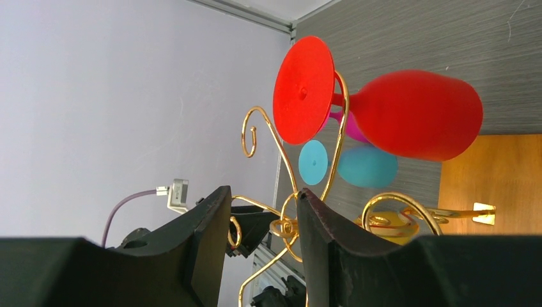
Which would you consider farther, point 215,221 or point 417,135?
point 417,135

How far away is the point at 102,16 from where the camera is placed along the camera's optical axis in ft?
2.176

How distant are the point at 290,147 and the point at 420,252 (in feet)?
2.567

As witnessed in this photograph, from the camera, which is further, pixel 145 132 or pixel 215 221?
pixel 145 132

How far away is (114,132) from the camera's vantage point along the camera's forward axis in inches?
27.83

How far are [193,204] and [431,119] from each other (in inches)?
28.42

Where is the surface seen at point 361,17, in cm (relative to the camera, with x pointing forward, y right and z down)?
(60.6, 20.7, -30.8)

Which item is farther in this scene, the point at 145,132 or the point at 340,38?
the point at 145,132

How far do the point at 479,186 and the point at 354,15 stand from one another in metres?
0.452

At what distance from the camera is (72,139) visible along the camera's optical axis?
0.665 metres

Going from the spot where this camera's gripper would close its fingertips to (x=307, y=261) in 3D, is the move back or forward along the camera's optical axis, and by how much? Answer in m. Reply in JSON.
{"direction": "back", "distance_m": 0.043}

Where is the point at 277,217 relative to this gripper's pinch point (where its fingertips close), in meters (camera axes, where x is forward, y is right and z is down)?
(0.301, 0.018, 0.080)

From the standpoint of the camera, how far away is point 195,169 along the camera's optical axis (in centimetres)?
81.7

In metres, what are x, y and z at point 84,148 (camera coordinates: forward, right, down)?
(0.679, -0.454, -0.020)

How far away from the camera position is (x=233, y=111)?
2.800ft

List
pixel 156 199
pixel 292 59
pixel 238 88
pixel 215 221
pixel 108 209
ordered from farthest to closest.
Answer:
pixel 238 88 > pixel 156 199 > pixel 108 209 > pixel 292 59 > pixel 215 221

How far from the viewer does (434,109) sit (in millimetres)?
224

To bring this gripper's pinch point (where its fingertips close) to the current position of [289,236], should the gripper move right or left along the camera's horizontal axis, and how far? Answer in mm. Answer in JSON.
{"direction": "right", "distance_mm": 21}

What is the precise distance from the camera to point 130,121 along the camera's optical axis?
0.721 meters

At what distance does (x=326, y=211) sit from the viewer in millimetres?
101

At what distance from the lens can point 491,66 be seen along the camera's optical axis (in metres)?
0.386

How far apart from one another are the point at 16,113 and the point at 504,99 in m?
0.915

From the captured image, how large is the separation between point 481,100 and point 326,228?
1.434 feet

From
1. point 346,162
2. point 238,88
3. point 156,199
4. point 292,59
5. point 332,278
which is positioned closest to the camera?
point 332,278

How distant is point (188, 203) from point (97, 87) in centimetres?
38.9

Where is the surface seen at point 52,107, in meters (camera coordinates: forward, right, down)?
(0.639, -0.505, -0.115)

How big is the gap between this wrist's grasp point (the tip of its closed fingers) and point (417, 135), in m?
0.150
